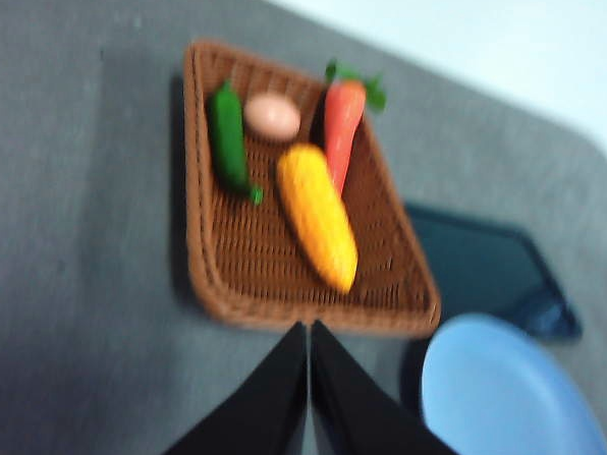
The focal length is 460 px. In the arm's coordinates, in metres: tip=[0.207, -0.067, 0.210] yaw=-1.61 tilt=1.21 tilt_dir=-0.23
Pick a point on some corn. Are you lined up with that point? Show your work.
Corn: at (317, 217)
Spot straight below the gripper: below the image
Error right in the image ≈ 0.072 m
Error up in the image ≈ 0.209 m
Image right, in the arm's axes = (cos(yaw), sin(yaw)) = (cos(-1.61), sin(-1.61)) = (-0.039, -0.999)
Image up, in the arm's axes = (-sin(yaw), cos(yaw)) = (0.999, -0.039)
Move = error right × image right + error up × image up = 0.072 × (-0.039, -0.999) + 0.209 × (0.999, -0.039) = (0.206, -0.080) m
New position = tip + move = (0.207, -0.067) + (0.206, -0.080) = (0.413, -0.147) m
Length of the move = √(0.206² + (-0.080)²) = 0.221 m
Lined up (within 0.02 m)? 0.221 ≥ 0.02, so no
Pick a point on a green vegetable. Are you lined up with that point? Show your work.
Green vegetable: at (228, 141)
Spot straight below the gripper: below the image
Error right in the image ≈ -0.011 m
Error up in the image ≈ 0.271 m
Image right, in the arm's axes = (cos(yaw), sin(yaw)) = (cos(-1.61), sin(-1.61)) = (-0.039, -0.999)
Image up, in the arm's axes = (-sin(yaw), cos(yaw)) = (0.999, -0.039)
Move = error right × image right + error up × image up = -0.011 × (-0.039, -0.999) + 0.271 × (0.999, -0.039) = (0.271, 0.000) m
New position = tip + move = (0.207, -0.067) + (0.271, 0.000) = (0.478, -0.067) m
Length of the move = √(0.271² + 0.000²) = 0.271 m
Lined up (within 0.02 m)? 0.271 ≥ 0.02, so no
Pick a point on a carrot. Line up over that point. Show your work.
Carrot: at (342, 130)
Spot straight below the gripper: below the image
Error right in the image ≈ 0.093 m
Error up in the image ≈ 0.328 m
Image right, in the arm's axes = (cos(yaw), sin(yaw)) = (cos(-1.61), sin(-1.61)) = (-0.039, -0.999)
Image up, in the arm's axes = (-sin(yaw), cos(yaw)) = (0.999, -0.039)
Move = error right × image right + error up × image up = 0.093 × (-0.039, -0.999) + 0.328 × (0.999, -0.039) = (0.324, -0.106) m
New position = tip + move = (0.207, -0.067) + (0.324, -0.106) = (0.531, -0.173) m
Length of the move = √(0.324² + (-0.106)²) = 0.341 m
Already lined up (within 0.02 m)? 0.341 ≥ 0.02, so no
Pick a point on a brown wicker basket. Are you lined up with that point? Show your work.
Brown wicker basket: at (383, 284)
Spot straight below the gripper: below the image
Error right in the image ≈ 0.146 m
Error up in the image ≈ 0.181 m
Image right, in the arm's axes = (cos(yaw), sin(yaw)) = (cos(-1.61), sin(-1.61)) = (-0.039, -0.999)
Image up, in the arm's axes = (-sin(yaw), cos(yaw)) = (0.999, -0.039)
Move = error right × image right + error up × image up = 0.146 × (-0.039, -0.999) + 0.181 × (0.999, -0.039) = (0.175, -0.153) m
New position = tip + move = (0.207, -0.067) + (0.175, -0.153) = (0.382, -0.220) m
Length of the move = √(0.175² + (-0.153)²) = 0.232 m
Lined up (within 0.02 m)? 0.232 ≥ 0.02, so no
